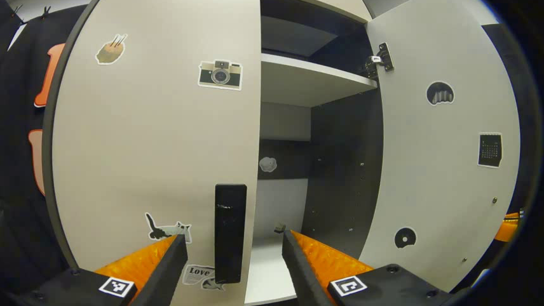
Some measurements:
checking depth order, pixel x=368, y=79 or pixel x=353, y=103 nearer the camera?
pixel x=368, y=79
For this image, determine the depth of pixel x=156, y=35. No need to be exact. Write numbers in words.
seven inches
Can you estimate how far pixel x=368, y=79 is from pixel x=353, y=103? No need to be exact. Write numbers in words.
three inches
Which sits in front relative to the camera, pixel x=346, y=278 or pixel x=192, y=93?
pixel x=346, y=278
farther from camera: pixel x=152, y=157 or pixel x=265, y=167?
pixel x=265, y=167
